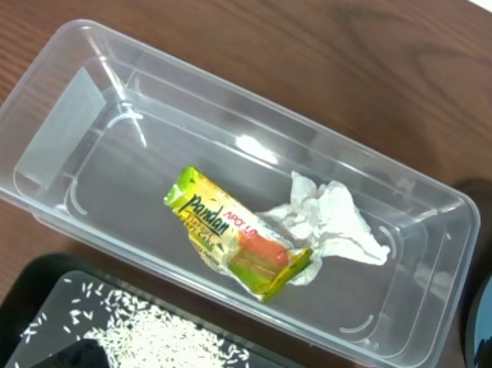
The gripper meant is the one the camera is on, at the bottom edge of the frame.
Give the horizontal offset in the image from the fingertips to the black tray located at (52, 276).

192 millimetres left.

From the camera, how far is the tissue located at (319, 220)?

About 339 millimetres.

Should the end effector go left or right so it's aligned with the tissue located at (319, 220)?

Right.

tcp to the black tray located at (52, 276) along the approach axis, how far

About 205 millimetres.

